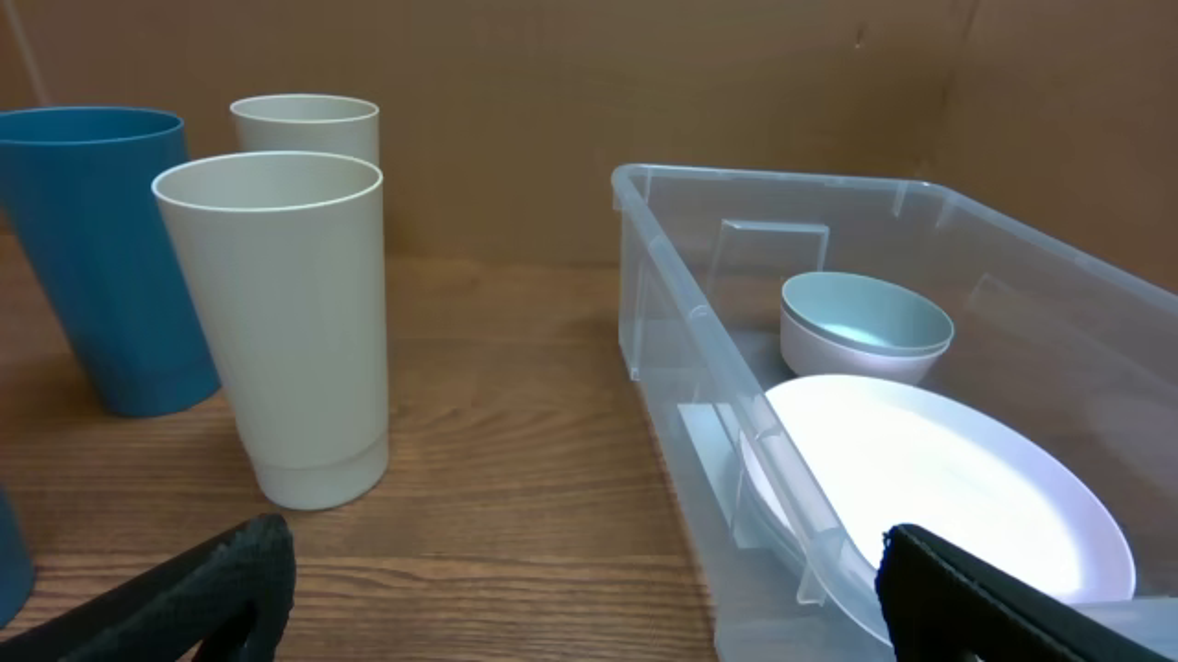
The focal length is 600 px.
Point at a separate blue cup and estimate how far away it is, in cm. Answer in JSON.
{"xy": [83, 155], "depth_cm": 27.8}
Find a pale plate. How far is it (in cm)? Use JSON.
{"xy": [917, 462], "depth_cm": 34.9}
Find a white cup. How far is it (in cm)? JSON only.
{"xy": [271, 212], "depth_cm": 22.2}
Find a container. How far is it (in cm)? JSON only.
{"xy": [1057, 361], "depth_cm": 37.5}
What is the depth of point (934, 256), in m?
0.475
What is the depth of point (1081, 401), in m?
0.360
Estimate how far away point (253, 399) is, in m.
0.270
